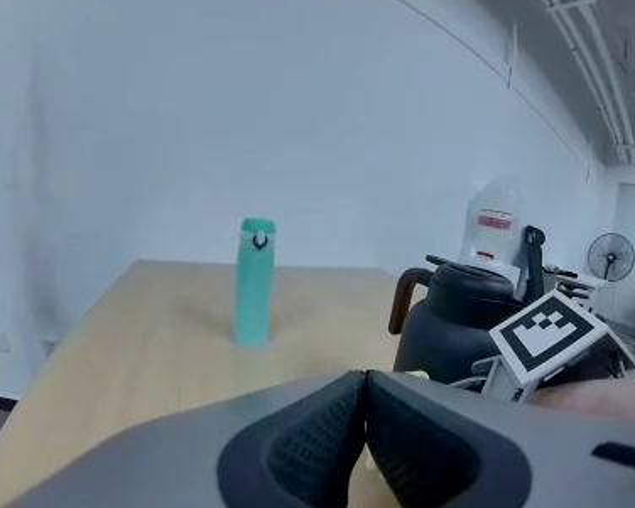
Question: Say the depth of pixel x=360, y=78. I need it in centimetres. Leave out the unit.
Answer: 102.8

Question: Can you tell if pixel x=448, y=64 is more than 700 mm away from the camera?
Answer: Yes.

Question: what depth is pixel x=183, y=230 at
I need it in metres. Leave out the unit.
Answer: 0.924

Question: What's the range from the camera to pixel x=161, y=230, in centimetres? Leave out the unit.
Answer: 89.6

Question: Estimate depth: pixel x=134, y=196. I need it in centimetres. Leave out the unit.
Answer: 83.3

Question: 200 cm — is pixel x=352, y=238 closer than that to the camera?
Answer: Yes.

